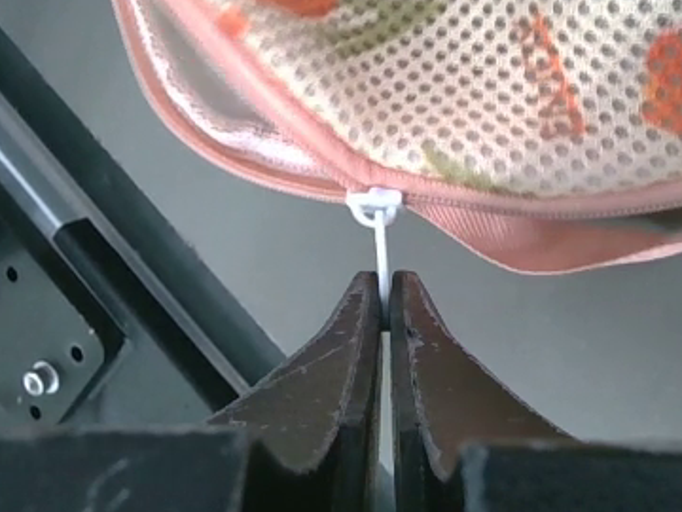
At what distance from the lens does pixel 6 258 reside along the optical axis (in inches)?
11.64

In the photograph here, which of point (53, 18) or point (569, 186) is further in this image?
point (53, 18)

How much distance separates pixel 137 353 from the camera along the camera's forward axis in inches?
11.28

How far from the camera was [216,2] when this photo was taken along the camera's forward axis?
12.0cm

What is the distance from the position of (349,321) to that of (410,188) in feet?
0.074

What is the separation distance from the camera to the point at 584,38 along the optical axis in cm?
10.5

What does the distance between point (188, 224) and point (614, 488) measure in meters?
0.234

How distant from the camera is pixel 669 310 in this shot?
0.186m

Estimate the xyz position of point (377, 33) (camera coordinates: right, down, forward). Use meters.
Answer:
(0.006, -0.036, 0.116)

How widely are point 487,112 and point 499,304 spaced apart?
0.107 metres

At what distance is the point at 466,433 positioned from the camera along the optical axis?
75 mm

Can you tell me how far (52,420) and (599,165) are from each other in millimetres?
264

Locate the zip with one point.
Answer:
(614, 200)

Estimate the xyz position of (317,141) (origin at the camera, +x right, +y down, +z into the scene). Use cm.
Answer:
(-0.4, -1.8, 11.7)

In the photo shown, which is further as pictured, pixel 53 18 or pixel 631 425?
pixel 53 18

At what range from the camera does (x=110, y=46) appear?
9.95 inches

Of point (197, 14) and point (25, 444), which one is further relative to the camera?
point (197, 14)

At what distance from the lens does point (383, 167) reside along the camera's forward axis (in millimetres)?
116

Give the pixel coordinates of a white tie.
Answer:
(374,213)
